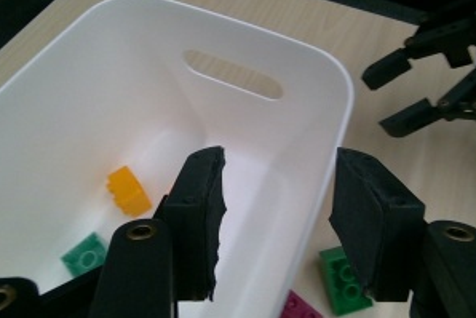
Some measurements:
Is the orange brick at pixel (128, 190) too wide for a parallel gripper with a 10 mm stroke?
yes

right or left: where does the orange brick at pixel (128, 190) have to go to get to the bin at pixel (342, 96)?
right

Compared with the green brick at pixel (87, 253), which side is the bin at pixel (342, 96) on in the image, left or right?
right

